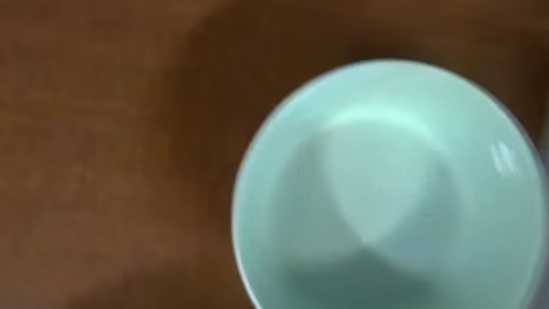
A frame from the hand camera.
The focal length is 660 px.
### Tell me the distance from the camera to the spot at <533, 83>. Answer in inches. Format: JSON
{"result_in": 11.8}

### The spot at <147, 135> — depth, in inches? Format: JSON
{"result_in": 11.3}

### How distant is the spot at <391, 21> from the spot at <541, 145>, in inches? Format: JSON
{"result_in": 3.6}

### How far does the spot at <533, 83> sit from the spot at <250, 43>, in inches? Format: JSON
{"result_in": 5.2}

### Not the pixel distance, the real one: how far is the spot at <290, 39> from the spot at <147, 135>, in inches? Format: JSON
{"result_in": 3.0}

### What is the distance between the camera and the spot at <290, 39>, in inches? Format: JSON
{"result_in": 11.6}

### Checking: how far is the spot at <250, 43> from my camera right now, in inches? Format: JSON
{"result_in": 11.5}

### How far is the spot at <391, 21> from where the picture was taken, in inches? Format: JSON
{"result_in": 11.7}

